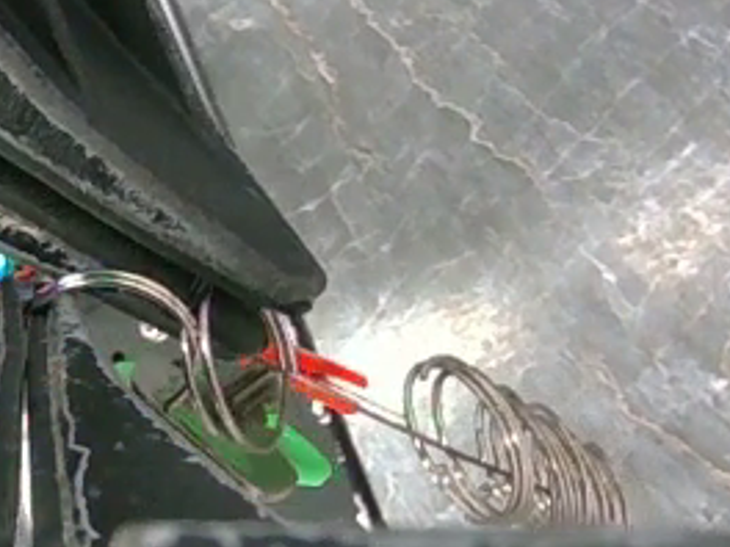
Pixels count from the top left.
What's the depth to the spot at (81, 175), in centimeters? I'd say 13.4 centimeters.
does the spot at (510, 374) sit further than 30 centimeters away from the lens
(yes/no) Yes
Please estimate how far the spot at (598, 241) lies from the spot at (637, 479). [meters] About 0.072 meters, straight-line.
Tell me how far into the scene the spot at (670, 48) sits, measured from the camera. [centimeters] Approximately 40.4 centimeters.
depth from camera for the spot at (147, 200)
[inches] About 5.4 inches from the camera.
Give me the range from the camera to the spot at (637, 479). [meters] I'd estimate 0.390 meters.
